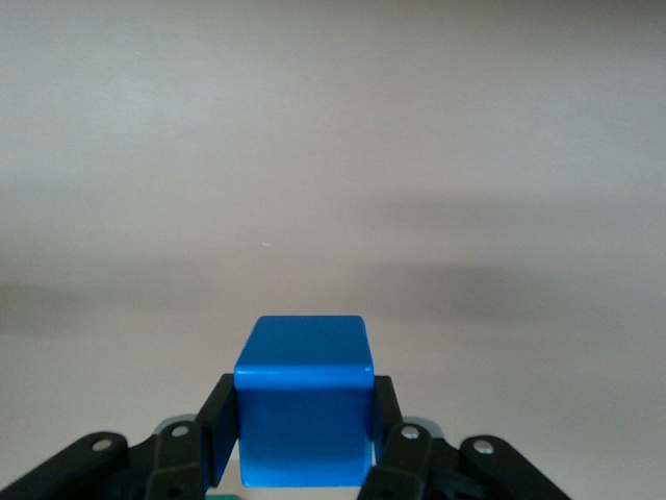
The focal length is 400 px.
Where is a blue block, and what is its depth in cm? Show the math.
Pixel: (303, 402)
Opposite edges: (237, 401), (373, 401)
Span in the image = 373 - 237 = 136 px
Real span ~ 4.7 cm
Depth = focal length * real span / span in the image = 400 * 4.7 / 136 = 13.8 cm
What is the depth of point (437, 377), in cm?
46.2
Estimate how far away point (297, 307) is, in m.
0.438
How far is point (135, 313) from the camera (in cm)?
43.8
